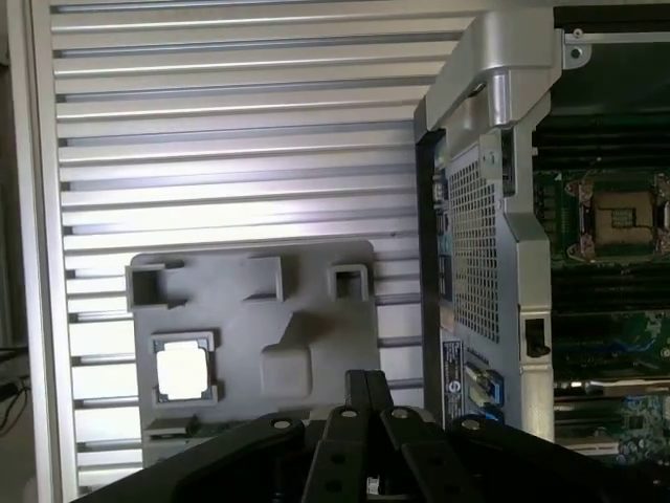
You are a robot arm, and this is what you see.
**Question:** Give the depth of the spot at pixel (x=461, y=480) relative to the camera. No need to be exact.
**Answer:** 3 inches

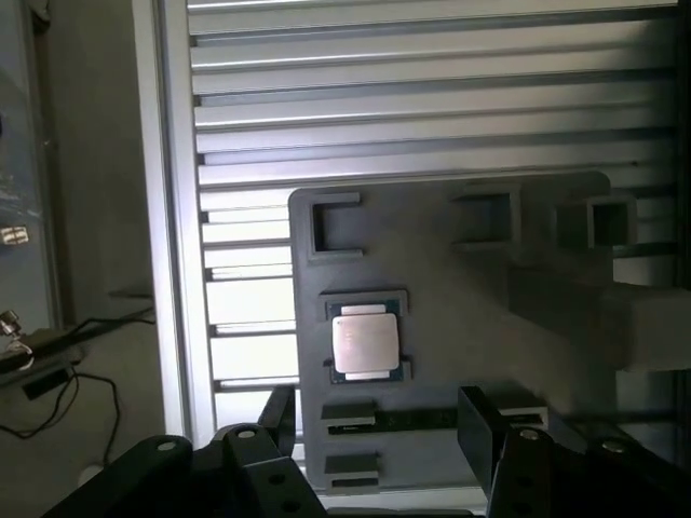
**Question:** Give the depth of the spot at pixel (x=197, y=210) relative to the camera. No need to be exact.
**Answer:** 11 inches

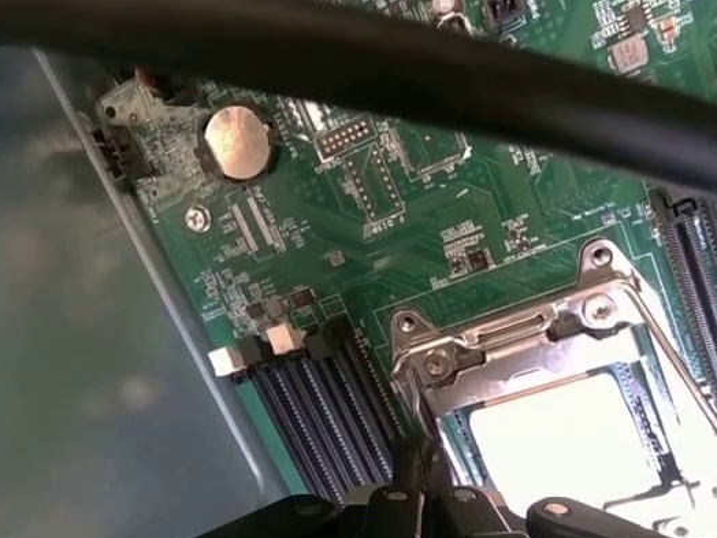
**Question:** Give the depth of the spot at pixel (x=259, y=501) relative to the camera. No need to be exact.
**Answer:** 7 inches

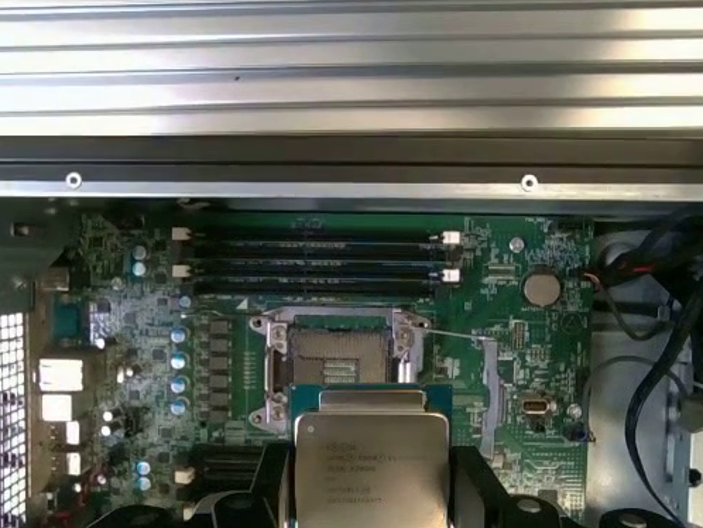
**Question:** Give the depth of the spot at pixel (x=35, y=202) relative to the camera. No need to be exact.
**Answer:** 9 inches

